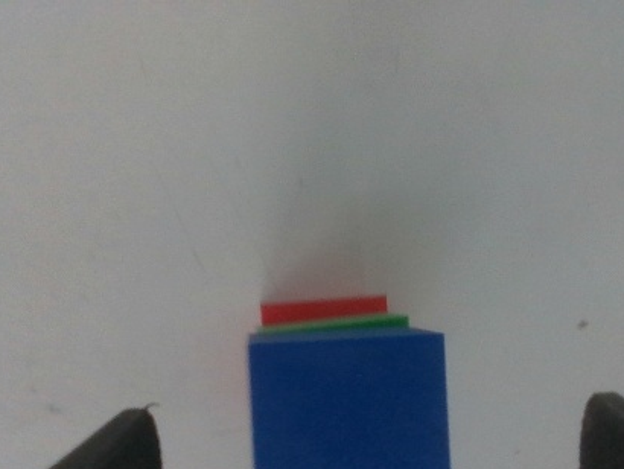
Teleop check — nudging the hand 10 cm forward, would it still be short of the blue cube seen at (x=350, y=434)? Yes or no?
No
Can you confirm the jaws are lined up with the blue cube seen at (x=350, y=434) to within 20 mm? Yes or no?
No
